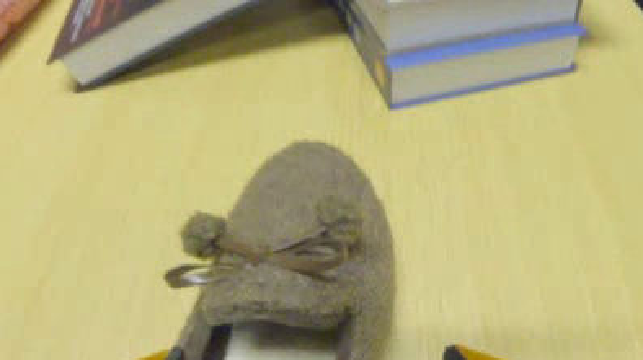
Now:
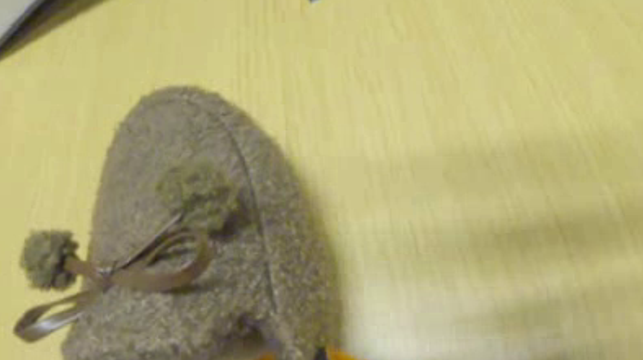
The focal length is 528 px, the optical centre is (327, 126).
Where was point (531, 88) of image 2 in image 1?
[544, 209]
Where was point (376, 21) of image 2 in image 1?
[438, 137]
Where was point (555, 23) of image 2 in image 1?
[574, 163]
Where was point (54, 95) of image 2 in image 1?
[155, 131]
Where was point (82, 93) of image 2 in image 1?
[182, 137]
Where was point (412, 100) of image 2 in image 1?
[454, 201]
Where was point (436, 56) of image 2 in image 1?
[479, 172]
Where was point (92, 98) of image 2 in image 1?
[191, 143]
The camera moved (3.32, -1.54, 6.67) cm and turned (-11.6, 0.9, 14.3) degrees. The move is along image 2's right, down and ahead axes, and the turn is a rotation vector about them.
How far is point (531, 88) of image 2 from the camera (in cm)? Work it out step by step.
Same point in image 1: (544, 209)
Lens distortion: too large to triangulate
Estimated depth ≈ 21.6 cm
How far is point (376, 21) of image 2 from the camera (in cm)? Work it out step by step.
Same point in image 1: (438, 137)
Lens distortion: too large to triangulate
Estimated depth ≈ 26.5 cm
